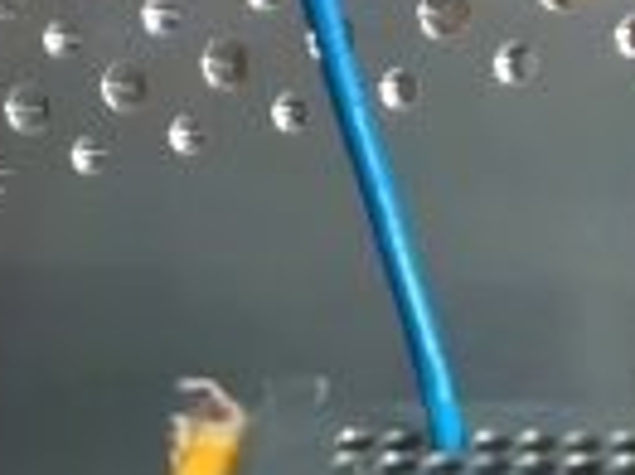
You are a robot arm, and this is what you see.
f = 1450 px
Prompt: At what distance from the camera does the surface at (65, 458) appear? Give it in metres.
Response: 0.281m

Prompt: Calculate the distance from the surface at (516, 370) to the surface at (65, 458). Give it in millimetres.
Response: 93mm

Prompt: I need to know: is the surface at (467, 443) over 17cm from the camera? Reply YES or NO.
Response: NO

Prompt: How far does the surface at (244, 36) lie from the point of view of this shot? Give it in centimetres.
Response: 25.7cm

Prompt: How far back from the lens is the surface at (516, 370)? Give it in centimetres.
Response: 23.7cm

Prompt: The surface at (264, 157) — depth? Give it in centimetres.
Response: 25.7cm

